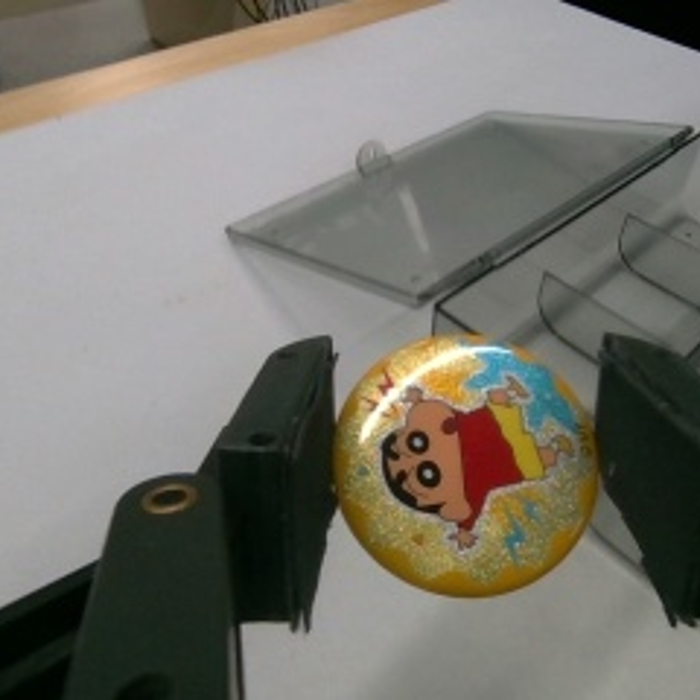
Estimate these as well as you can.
### Suppose scene points in front of the lens get negative z values. Which object's z is the minimum of the two, the lid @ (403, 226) or the round badge?
Options: the round badge | the lid
the lid

### If the lid is ranked as more distant from the camera than the round badge, is that ranking wrong or correct?
Options: wrong | correct
correct

### With y measured upward from the image's bottom edge, which of the round badge or the lid comes first when sorting by y descending?
Options: the round badge | the lid
the lid

